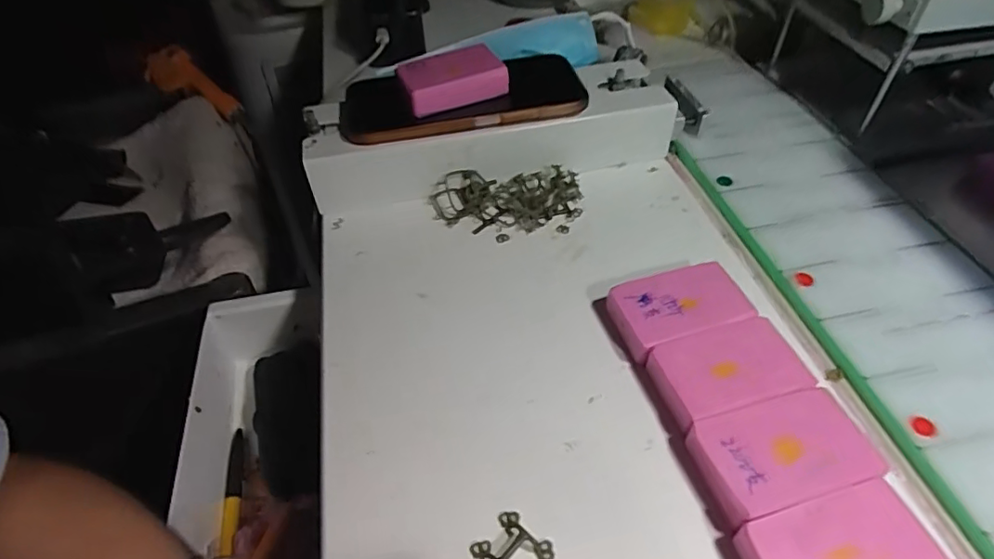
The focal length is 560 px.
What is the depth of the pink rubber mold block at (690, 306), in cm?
30.8
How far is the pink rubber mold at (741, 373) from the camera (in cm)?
27.8
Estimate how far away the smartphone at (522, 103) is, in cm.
39.7
